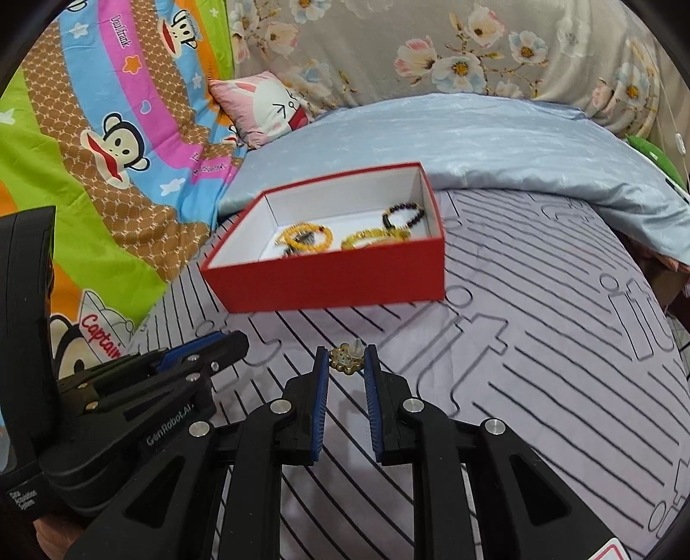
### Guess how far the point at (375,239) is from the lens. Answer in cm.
About 30.8 cm

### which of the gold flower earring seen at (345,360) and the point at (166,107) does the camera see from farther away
The point at (166,107)

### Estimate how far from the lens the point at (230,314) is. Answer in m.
About 0.279 m

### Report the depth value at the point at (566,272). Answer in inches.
About 7.9 in

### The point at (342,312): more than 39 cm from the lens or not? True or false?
False

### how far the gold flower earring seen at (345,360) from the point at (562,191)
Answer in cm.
About 41.1 cm

